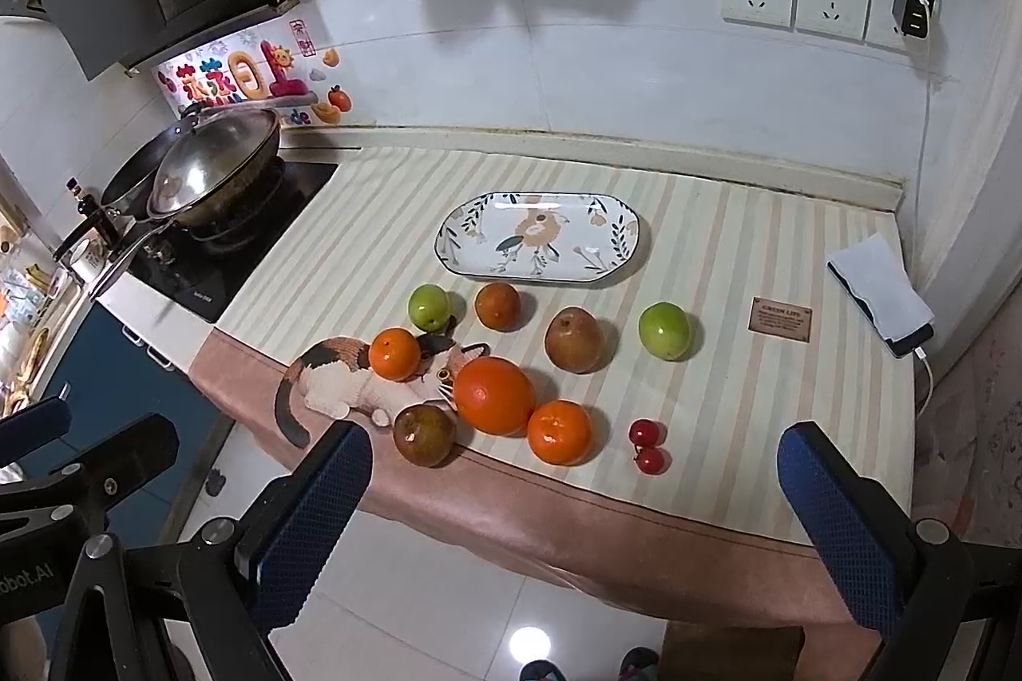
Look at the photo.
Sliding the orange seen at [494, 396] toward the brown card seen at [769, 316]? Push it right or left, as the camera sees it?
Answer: right
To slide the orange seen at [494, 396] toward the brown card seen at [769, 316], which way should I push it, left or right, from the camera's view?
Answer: right
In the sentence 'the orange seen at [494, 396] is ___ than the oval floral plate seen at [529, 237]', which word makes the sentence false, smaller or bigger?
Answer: bigger
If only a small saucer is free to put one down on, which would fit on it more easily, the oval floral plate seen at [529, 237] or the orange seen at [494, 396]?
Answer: the orange
